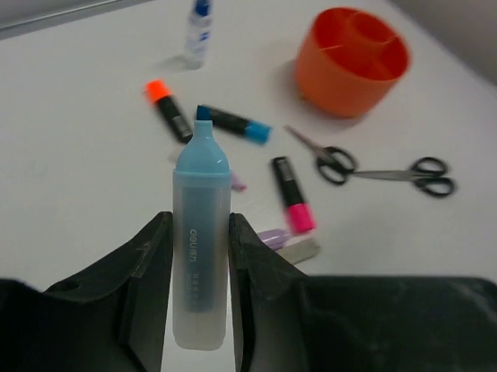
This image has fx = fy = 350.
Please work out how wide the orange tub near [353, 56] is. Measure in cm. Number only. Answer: 13.1
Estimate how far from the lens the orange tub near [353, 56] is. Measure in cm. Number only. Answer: 46.9
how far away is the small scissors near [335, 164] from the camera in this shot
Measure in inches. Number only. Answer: 19.2
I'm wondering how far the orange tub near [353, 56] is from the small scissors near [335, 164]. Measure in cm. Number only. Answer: 14.7
